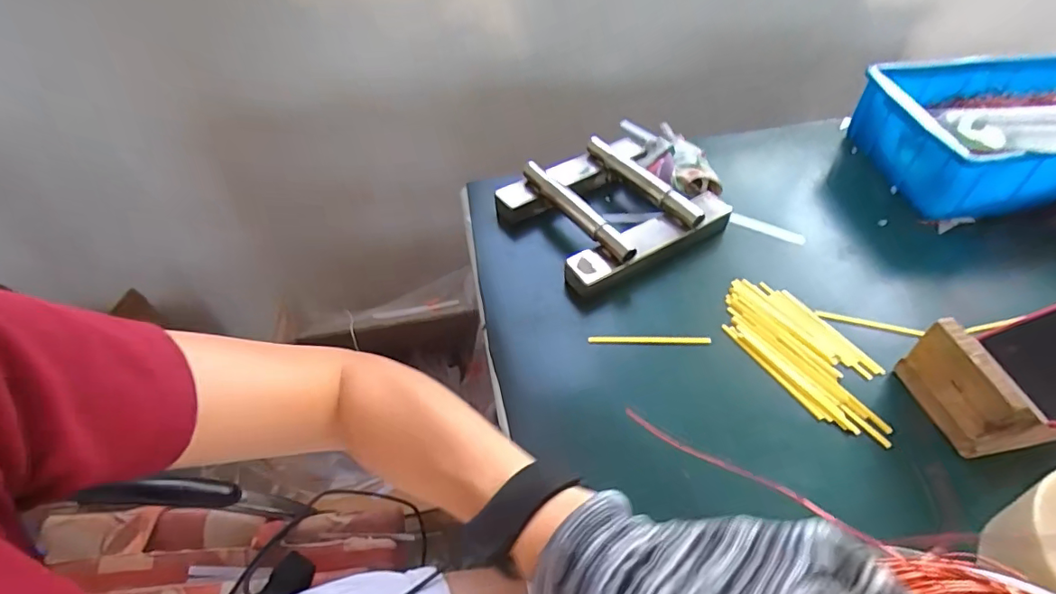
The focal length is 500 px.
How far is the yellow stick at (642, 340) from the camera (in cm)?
46.3
